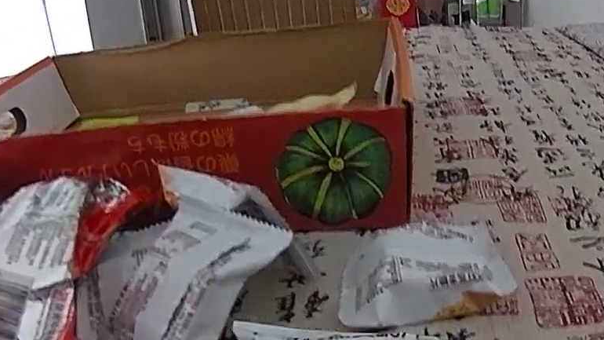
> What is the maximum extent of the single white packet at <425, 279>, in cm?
7.4
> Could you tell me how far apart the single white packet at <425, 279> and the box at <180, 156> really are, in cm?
14.0
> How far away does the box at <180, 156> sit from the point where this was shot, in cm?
29.0
